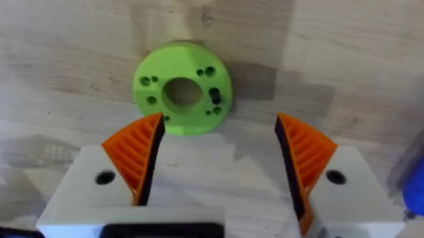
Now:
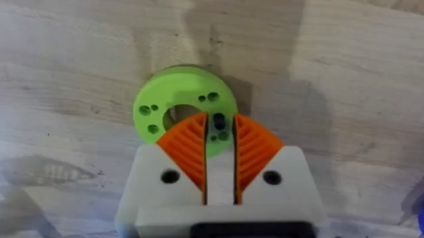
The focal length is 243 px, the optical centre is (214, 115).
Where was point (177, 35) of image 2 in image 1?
[171, 12]
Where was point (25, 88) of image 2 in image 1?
[28, 66]
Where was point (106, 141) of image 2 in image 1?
[105, 119]
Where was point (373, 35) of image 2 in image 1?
[351, 11]
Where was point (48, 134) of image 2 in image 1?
[49, 113]
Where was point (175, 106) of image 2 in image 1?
[170, 78]
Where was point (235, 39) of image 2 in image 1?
[225, 15]
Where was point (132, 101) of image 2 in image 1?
[130, 78]
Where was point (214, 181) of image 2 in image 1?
[209, 159]
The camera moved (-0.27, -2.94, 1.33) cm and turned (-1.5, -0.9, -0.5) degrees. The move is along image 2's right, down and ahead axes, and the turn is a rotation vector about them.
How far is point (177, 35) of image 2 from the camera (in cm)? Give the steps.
In image 1: (171, 12)
Lens distortion: small
With the camera's turn undone = (171, 12) rotated by (1.5, 0.9, 0.5) degrees = (175, 4)
Disparity in y = 4 - 35 = -31 px
Pixels from centre = 4 - 115 = -111 px
Depth = (focal length * move down - pixels from centre * move ahead) / disparity = (243 * (-2.94) - (-111) * 1.33) / (-31) = (-714.42 - (-147.63)) / (-31) = -566.79 / (-31) = 18.3 cm
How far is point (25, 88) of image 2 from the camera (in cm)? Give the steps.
In image 1: (28, 66)
Lens distortion: small
With the camera's turn undone = (28, 66) rotated by (1.5, 0.9, 0.5) degrees = (33, 58)
Disparity in y = 58 - 88 = -30 px
Pixels from centre = 58 - 115 = -57 px
Depth = (focal length * move down - pixels from centre * move ahead) / disparity = (243 * (-2.94) - (-57) * 1.33) / (-30) = (-714.42 - (-75.81)) / (-30) = -638.61 / (-30) = 21.3 cm
